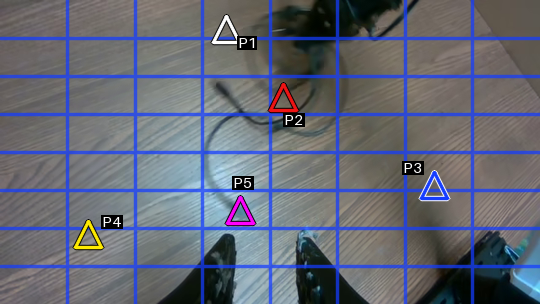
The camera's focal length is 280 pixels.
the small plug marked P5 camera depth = 434 mm
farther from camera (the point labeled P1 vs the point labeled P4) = the point labeled P1
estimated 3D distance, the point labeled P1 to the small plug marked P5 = 336 mm
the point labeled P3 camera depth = 548 mm
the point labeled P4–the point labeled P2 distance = 372 mm
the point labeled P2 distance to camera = 508 mm
